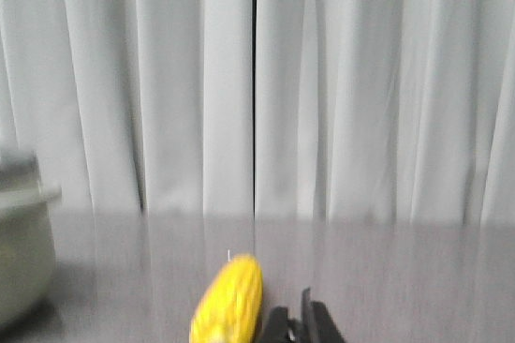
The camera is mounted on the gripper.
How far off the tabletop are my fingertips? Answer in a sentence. I'd estimate 14.9 cm.
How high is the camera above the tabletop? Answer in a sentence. It's 20.9 cm up.
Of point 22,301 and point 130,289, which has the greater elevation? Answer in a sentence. Point 22,301 is higher.
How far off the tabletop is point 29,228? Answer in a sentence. It's 9.3 cm up.
